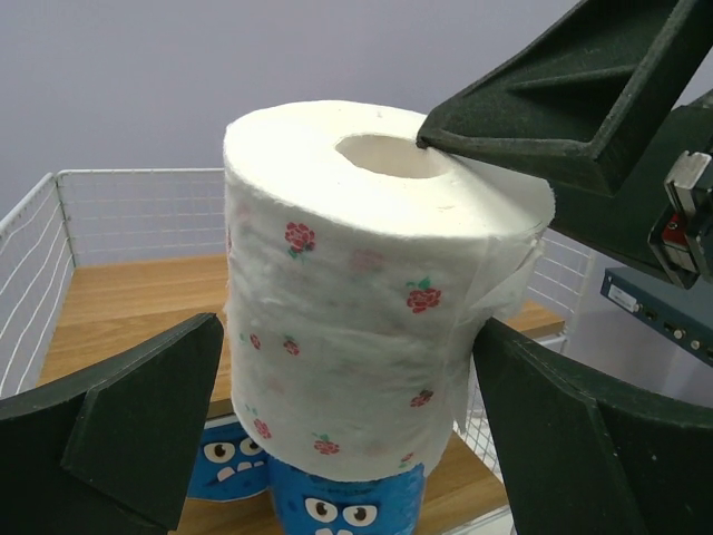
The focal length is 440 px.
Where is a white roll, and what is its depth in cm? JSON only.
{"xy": [377, 247], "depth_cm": 10.0}
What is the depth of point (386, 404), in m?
0.127
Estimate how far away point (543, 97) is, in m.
0.128
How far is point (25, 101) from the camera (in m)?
0.516
